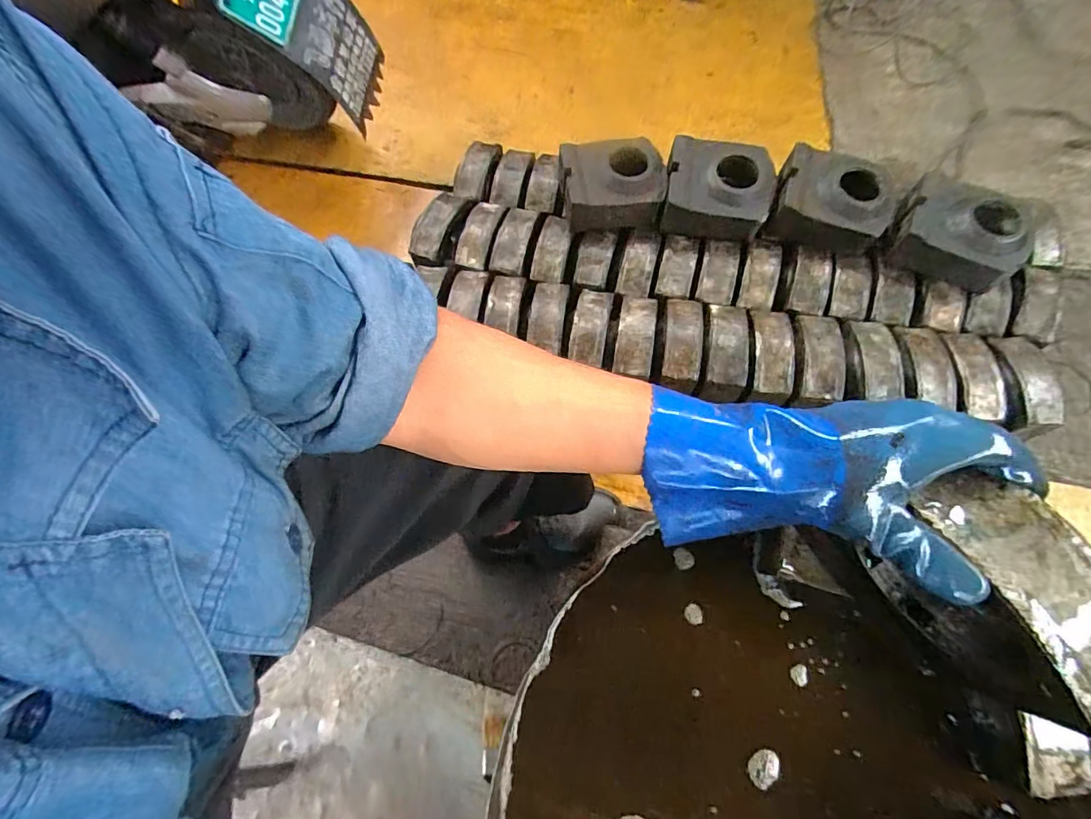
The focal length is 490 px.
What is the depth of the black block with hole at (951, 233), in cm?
83.3
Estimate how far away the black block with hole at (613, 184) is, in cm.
91.6
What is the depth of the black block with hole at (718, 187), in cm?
90.5
